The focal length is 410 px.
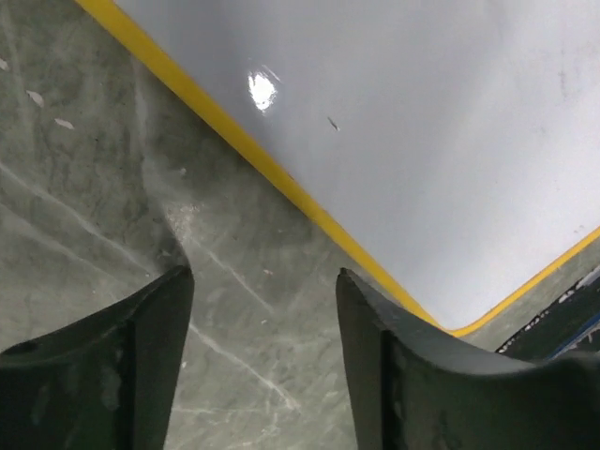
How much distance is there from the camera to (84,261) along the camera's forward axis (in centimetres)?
13.2

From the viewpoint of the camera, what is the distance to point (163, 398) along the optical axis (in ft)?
0.362

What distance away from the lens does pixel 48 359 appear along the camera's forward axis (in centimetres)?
6.4

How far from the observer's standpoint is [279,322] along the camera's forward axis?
186mm

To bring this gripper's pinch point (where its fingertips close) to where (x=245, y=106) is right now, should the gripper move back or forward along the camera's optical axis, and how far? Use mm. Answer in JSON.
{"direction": "back", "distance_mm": 28}

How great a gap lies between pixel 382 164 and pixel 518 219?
9.3cm

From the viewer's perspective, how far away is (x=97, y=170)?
11.7 centimetres

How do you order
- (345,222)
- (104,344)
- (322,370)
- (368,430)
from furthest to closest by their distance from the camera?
(322,370) → (345,222) → (368,430) → (104,344)

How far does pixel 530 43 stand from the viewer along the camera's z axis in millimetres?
146

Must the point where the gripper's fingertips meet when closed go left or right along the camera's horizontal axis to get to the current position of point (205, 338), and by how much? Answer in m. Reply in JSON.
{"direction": "left", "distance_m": 0.027}

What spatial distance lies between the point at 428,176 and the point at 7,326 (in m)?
0.166

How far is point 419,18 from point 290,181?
65 millimetres

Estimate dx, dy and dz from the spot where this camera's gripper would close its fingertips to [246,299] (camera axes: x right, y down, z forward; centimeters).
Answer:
(-0.9, 1.3, 2.1)

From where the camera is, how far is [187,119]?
0.119 metres

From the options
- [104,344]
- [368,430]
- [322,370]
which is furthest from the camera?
[322,370]

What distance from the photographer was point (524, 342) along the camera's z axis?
11.62 inches

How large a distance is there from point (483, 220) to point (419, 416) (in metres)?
0.151

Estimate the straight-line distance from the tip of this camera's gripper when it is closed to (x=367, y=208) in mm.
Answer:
49

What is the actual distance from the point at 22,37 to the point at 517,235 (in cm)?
21.7

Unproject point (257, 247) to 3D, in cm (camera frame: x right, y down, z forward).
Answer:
(-1.7, 0.9, 15.6)

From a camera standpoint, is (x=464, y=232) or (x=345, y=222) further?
(x=464, y=232)

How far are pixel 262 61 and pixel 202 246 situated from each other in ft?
0.221

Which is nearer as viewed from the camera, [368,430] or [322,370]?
[368,430]

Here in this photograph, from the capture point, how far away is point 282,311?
7.18 inches

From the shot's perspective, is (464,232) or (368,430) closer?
(368,430)

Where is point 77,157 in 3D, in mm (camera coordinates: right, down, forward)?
(-64, -20, 113)

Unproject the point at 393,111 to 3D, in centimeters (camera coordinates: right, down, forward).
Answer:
(3.2, -3.9, 14.1)
